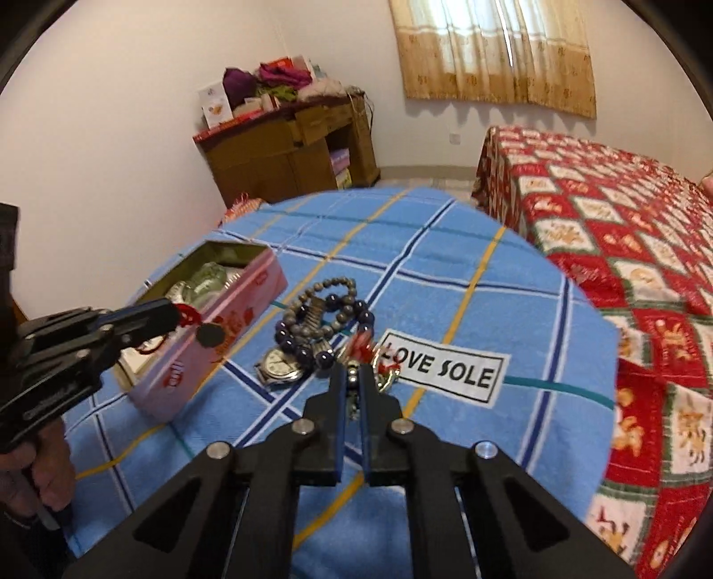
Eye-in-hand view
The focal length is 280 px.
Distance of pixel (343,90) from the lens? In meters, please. 1.27m
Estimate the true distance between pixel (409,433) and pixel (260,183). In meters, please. 1.41m
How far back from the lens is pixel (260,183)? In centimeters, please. 124cm
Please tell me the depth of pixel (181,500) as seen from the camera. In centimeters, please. 5cm
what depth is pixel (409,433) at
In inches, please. 3in
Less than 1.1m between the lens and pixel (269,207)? yes
